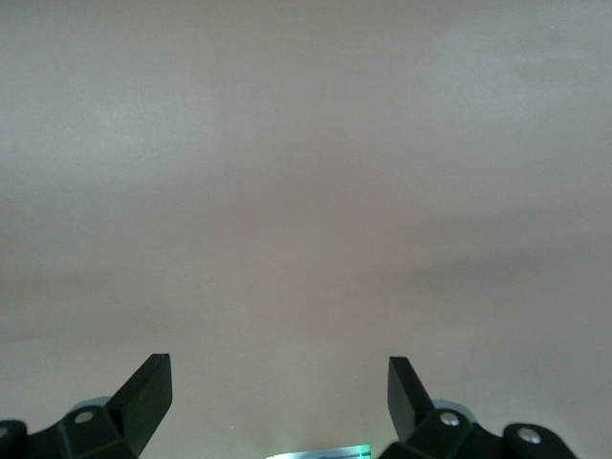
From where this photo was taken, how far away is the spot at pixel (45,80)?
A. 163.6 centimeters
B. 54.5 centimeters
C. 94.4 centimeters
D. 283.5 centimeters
B. 54.5 centimeters
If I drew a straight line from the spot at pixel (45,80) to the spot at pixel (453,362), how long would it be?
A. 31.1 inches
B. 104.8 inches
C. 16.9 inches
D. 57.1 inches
A. 31.1 inches
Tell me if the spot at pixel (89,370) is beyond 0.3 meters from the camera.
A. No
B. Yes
B. Yes
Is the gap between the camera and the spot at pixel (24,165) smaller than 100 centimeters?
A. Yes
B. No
A. Yes
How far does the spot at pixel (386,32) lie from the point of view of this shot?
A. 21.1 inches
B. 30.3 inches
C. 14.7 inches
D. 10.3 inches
A. 21.1 inches
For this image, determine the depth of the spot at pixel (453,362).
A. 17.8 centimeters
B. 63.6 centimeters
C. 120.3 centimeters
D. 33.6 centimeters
B. 63.6 centimeters
